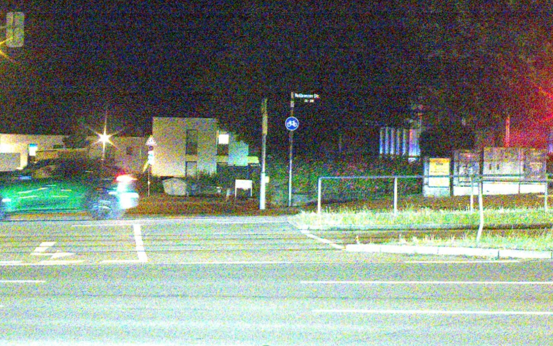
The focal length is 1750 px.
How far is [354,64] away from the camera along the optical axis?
57.8 metres

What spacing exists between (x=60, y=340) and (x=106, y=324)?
4.63ft

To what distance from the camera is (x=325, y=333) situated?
15.2m

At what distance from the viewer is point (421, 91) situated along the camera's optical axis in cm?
5873

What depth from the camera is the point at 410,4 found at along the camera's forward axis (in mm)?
59802

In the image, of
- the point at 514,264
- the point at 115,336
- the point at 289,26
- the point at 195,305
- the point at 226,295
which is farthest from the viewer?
the point at 289,26

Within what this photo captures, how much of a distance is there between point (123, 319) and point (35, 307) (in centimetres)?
128

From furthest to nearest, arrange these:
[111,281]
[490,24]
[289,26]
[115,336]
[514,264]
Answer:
[289,26] → [490,24] → [514,264] → [111,281] → [115,336]

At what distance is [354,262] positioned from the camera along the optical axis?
23.7 metres

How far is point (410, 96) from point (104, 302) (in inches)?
1634

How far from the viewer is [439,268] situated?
877 inches

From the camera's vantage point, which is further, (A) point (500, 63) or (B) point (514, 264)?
(A) point (500, 63)

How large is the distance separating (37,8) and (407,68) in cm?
1152

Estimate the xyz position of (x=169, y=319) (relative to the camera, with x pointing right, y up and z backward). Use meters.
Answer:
(-1.00, -1.35, -16.25)

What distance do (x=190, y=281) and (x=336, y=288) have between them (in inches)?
75.9

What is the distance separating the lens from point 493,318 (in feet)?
54.9

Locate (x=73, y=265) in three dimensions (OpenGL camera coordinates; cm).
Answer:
(-272, -123, -2346)

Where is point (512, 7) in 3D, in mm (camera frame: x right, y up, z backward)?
(7024, 4876, -52317)

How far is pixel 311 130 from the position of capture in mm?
60513

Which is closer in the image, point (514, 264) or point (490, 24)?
point (514, 264)

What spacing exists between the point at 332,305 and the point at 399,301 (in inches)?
31.7

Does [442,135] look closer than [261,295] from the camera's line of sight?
No

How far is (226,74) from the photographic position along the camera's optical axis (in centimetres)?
7604
